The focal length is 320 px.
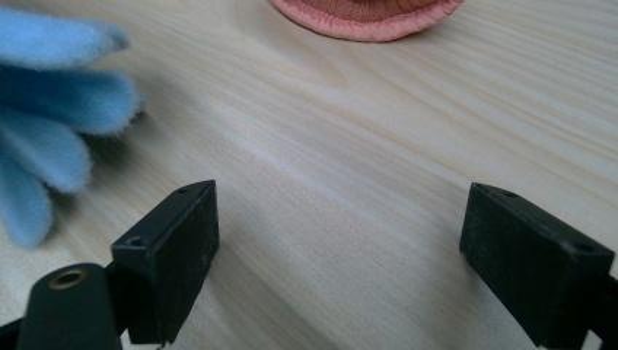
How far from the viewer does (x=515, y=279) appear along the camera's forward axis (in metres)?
0.069

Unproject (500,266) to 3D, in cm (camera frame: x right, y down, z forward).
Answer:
(4.5, 2.1, 7.3)

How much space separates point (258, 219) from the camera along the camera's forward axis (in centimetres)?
10.8

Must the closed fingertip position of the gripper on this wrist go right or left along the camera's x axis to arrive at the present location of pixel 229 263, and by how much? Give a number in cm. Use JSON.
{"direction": "left", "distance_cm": 3.4}

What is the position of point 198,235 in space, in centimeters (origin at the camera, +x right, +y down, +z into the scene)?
(-2.6, 1.4, 7.4)

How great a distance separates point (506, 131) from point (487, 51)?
4.8 cm

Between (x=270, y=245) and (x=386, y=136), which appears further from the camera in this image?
(x=386, y=136)

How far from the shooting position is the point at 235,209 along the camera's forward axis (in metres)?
0.110

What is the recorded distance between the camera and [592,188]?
115mm

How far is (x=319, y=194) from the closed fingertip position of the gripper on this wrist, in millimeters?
5

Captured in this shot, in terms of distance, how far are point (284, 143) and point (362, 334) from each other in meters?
0.071

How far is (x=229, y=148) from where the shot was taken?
122 mm

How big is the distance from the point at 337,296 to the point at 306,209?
0.030 m

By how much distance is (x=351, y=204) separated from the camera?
111 mm

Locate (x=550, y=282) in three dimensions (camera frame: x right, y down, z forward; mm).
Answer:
(46, 21, 60)

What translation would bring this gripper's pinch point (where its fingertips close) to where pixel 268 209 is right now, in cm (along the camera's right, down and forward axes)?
(-2.2, 0.5, -0.3)

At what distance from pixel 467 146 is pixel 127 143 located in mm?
132

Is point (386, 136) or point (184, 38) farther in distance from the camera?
point (184, 38)

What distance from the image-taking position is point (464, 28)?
158 millimetres

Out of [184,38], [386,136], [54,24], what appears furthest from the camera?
[184,38]

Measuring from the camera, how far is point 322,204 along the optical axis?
0.111 metres

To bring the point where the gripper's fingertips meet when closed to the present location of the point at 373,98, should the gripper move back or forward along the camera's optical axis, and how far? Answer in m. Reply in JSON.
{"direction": "forward", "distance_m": 0.022}

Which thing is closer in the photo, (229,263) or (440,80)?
(229,263)

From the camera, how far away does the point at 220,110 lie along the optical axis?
131 mm

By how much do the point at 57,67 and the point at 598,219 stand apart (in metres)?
0.178

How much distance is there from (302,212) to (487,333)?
0.216 feet

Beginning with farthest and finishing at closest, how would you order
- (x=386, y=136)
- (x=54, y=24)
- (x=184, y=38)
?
(x=184, y=38)
(x=386, y=136)
(x=54, y=24)
